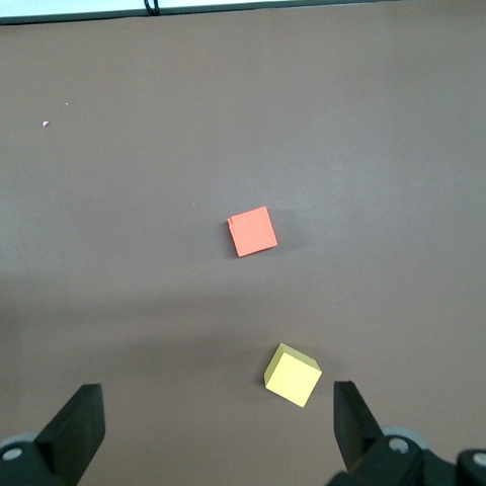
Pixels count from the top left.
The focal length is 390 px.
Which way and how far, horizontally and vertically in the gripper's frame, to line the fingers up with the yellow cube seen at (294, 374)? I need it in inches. It's 3.4 inches to the right and 6.9 inches down in the gripper's frame.
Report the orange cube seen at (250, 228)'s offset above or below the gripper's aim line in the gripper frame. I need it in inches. The gripper's vertical error to the orange cube seen at (250, 228), expressed in its own frame, is 1.4 inches up.
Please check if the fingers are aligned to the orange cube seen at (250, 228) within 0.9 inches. No
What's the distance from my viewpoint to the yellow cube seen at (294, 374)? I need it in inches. Its depth is about 22.5 inches.
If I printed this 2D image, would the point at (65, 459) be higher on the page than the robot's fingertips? No.
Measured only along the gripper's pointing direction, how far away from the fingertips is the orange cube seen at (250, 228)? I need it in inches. 16.0 inches or so.
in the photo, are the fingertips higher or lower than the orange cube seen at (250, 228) The fingertips are lower in the photo.
